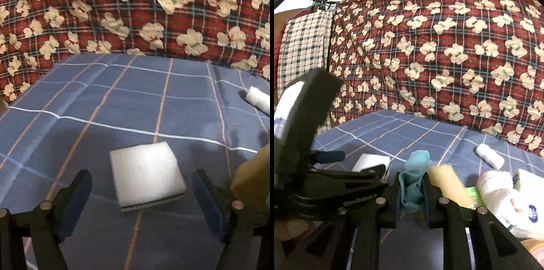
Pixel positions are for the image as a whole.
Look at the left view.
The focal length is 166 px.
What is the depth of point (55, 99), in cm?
25.4
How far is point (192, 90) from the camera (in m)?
0.278
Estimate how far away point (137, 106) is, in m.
0.241
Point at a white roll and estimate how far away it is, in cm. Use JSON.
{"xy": [264, 102], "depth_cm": 24.0}
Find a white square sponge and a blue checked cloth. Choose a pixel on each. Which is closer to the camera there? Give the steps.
White square sponge: pixel (147, 175), depth ≈ 13.3 cm
Blue checked cloth: pixel (119, 111), depth ≈ 23.2 cm
Comparison: 13.3 < 23.2
Answer: white square sponge
